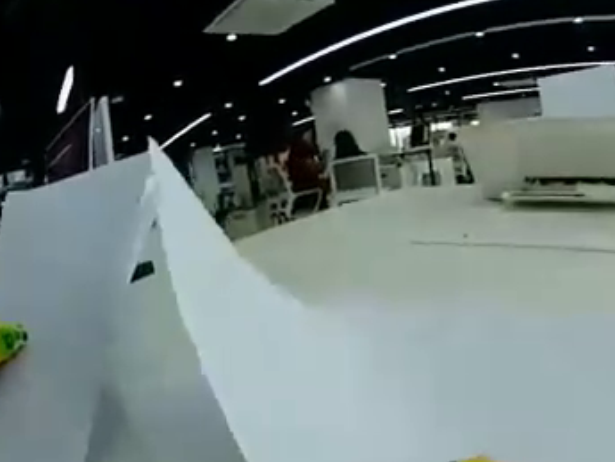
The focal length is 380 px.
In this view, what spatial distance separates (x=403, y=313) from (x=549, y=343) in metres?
0.106

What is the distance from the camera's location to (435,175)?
12.598 ft

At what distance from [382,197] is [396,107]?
5051mm

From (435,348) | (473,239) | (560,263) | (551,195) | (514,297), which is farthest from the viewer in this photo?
(551,195)

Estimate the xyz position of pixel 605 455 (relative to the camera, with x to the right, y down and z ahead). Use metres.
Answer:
(0.098, 0.075, 0.079)

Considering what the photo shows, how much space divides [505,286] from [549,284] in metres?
0.035

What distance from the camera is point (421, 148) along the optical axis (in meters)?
3.359

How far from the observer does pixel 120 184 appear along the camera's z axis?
0.236 metres

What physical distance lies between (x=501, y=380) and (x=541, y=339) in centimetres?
4.4

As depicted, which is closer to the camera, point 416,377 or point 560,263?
point 416,377

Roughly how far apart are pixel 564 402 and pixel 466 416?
4.3 cm

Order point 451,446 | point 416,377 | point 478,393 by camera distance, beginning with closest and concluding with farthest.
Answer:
point 451,446 < point 478,393 < point 416,377

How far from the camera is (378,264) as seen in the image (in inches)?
15.12

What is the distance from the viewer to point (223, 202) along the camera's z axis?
5348mm

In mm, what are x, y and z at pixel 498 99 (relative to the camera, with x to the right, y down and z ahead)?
(2695, -2101, 4884)

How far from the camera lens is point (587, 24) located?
371.5cm

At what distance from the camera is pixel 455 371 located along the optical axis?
164mm

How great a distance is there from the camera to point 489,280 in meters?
0.269

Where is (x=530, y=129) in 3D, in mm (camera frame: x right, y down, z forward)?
(364, -190, 544)

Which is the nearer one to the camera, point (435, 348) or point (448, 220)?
point (435, 348)

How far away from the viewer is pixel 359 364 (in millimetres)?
195

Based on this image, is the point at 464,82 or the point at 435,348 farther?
the point at 464,82

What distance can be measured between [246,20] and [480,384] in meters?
3.837
